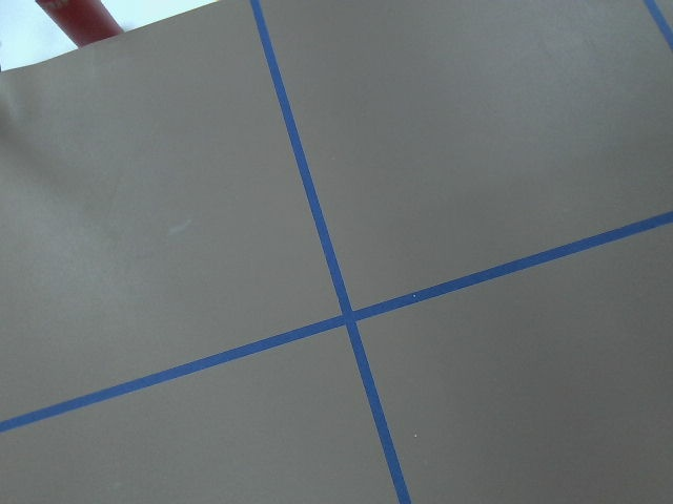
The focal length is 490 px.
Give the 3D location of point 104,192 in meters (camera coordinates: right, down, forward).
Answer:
(-0.246, -0.066, 0.517)

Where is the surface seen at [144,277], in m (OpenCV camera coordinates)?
(-0.193, 0.023, 0.492)

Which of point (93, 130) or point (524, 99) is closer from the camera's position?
point (524, 99)

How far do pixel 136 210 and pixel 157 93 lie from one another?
13.5cm

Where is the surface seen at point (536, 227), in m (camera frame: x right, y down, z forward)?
(0.190, -0.026, 0.465)

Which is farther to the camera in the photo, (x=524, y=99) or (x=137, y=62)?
(x=137, y=62)

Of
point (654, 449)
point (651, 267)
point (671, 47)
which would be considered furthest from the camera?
point (671, 47)

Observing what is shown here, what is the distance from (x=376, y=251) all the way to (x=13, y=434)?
393 mm

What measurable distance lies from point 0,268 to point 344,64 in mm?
421

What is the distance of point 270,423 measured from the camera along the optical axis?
17.63 inches

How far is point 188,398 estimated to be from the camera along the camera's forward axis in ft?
1.510

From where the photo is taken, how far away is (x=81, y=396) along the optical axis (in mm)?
471

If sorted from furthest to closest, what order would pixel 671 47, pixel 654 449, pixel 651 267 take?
pixel 671 47, pixel 651 267, pixel 654 449

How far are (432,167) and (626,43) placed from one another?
0.240 m

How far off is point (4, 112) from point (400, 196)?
457 mm

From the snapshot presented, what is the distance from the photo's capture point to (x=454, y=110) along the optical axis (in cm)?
50.0

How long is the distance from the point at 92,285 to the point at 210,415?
0.595 ft

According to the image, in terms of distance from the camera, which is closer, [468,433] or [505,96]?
[468,433]

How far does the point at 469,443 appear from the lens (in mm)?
428

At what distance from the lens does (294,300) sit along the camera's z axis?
1.547 feet

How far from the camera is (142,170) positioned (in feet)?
1.703

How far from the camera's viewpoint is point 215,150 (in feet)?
1.694

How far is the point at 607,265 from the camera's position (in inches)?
17.77
